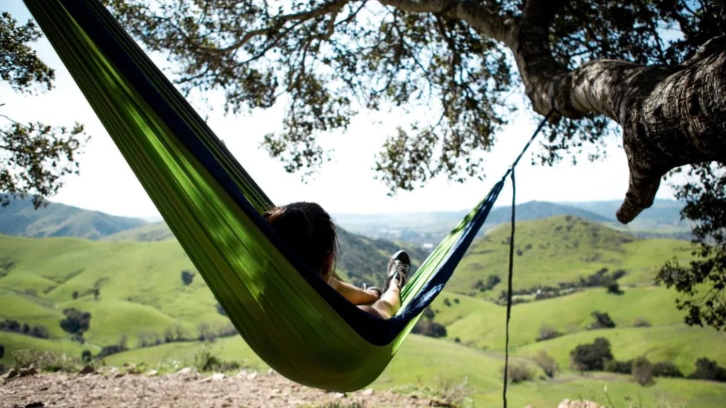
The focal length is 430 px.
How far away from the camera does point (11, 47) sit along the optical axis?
3084mm

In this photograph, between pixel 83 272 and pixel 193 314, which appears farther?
pixel 83 272

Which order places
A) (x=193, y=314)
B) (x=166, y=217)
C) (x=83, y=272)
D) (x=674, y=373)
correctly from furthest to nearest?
1. (x=83, y=272)
2. (x=193, y=314)
3. (x=674, y=373)
4. (x=166, y=217)

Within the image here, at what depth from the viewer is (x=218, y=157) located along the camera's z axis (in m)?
2.49

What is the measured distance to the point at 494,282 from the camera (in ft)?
257

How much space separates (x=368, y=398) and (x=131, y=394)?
211 centimetres

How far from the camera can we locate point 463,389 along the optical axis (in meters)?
4.38

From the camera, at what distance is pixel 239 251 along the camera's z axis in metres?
1.58

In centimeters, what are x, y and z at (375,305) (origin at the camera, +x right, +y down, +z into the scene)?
(7, 56, 239)

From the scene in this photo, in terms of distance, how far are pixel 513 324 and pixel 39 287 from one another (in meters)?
66.1

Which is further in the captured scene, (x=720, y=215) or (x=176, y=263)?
(x=176, y=263)

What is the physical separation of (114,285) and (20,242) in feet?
81.4

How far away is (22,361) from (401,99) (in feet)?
17.4

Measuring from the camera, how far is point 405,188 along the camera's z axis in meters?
5.65

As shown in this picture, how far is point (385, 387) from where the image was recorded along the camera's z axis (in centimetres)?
504

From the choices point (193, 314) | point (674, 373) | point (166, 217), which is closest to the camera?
point (166, 217)

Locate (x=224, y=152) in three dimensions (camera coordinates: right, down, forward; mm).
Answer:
(-816, -302, 2529)

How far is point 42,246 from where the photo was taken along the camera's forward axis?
76.0m

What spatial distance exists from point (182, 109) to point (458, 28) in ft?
12.4

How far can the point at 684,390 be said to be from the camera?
30.9 meters

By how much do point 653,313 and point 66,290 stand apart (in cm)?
7745

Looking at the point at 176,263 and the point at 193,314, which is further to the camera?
the point at 176,263

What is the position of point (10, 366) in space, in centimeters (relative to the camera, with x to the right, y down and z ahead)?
(-375, 173, 458)
